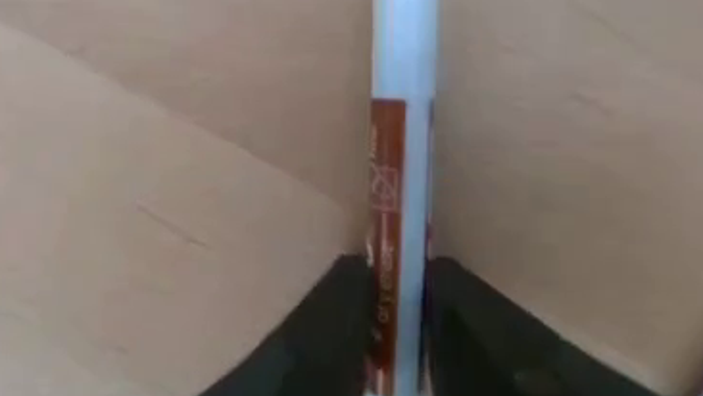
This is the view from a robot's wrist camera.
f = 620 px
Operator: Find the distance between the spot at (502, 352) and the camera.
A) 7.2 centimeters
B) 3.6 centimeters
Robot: A)
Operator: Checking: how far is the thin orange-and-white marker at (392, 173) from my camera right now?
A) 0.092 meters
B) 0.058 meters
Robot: A)
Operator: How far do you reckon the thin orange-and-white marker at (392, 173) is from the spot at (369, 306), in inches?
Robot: 0.8 inches.
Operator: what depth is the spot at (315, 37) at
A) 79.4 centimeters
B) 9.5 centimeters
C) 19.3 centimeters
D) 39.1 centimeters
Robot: B)
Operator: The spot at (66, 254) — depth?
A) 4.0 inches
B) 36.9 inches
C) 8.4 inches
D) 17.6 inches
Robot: A)
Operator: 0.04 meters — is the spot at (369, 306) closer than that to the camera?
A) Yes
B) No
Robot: B)
